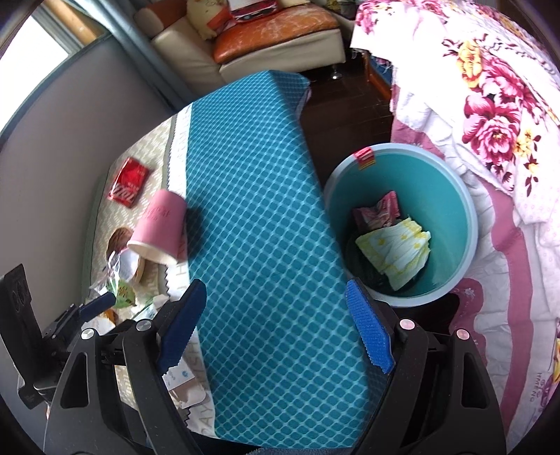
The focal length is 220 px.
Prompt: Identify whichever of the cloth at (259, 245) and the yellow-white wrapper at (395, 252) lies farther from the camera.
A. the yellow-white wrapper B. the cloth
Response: A.

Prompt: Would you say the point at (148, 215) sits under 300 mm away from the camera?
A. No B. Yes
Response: B.

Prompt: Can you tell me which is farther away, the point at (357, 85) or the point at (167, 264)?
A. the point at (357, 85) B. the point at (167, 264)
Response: A.

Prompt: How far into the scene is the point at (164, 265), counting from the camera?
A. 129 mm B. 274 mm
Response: B.

